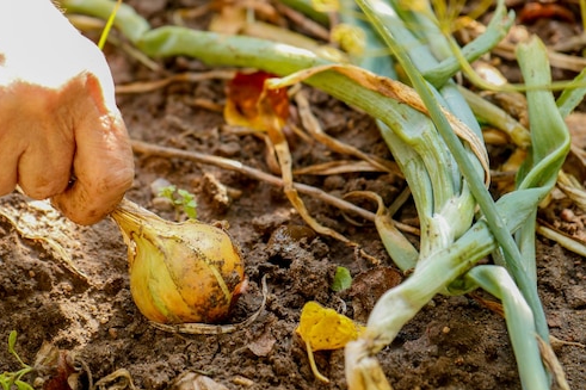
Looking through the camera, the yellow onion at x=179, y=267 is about 65.0 centimetres away.
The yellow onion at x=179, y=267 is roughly 5.6 centimetres across.
